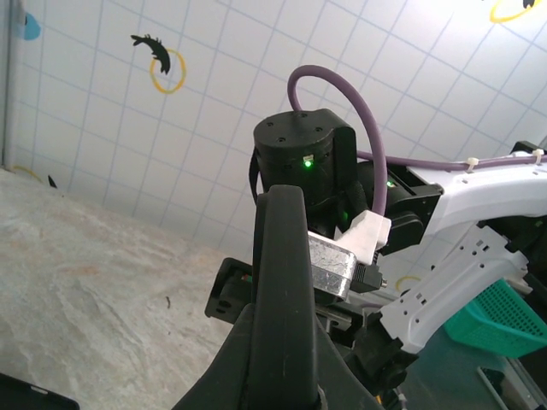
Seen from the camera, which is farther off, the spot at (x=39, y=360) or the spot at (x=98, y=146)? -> spot at (x=98, y=146)
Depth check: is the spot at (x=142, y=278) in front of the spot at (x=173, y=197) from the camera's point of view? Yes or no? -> yes
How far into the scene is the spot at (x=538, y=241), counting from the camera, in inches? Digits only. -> 15.1
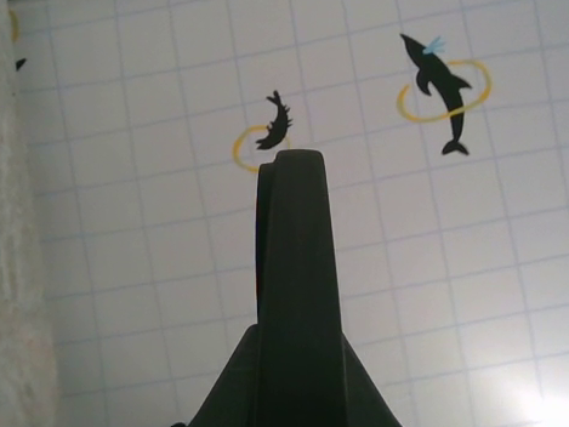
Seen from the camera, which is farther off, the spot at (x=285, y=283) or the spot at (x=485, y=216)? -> spot at (x=485, y=216)
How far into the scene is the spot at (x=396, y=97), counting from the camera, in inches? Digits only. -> 25.9
